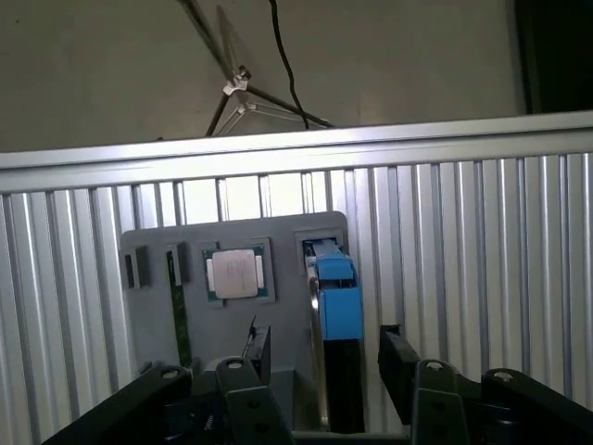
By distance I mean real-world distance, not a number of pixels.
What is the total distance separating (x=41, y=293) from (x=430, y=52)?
1.18 m

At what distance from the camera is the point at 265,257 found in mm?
320

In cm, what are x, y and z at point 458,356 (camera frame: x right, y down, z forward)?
(15.4, 12.7, 34.6)

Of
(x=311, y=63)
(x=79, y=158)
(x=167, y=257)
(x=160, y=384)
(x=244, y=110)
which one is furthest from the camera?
(x=311, y=63)

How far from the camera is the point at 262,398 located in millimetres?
83

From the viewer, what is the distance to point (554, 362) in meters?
0.35

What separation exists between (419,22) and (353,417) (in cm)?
122.2

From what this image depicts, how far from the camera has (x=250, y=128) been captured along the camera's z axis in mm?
1048

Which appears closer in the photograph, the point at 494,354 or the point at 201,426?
the point at 201,426

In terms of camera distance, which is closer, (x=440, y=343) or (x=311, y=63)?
(x=440, y=343)

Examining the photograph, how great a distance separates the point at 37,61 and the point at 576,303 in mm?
1451

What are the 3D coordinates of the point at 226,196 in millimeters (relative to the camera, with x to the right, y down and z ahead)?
(-66, -26, 336)

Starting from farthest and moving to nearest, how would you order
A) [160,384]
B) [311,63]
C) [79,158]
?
[311,63] → [79,158] → [160,384]

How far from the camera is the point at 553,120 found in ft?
1.09

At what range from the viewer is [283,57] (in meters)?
1.10

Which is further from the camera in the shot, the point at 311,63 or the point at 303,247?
the point at 311,63

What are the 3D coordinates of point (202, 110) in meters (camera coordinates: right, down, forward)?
(-0.296, -0.352, 1.119)

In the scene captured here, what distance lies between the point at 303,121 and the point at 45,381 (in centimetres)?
89.5

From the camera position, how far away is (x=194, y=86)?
111.6 cm

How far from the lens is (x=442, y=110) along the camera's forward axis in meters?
1.12

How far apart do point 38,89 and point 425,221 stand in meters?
1.29

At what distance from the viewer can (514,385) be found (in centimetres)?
9.2

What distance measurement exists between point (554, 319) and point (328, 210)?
0.24m
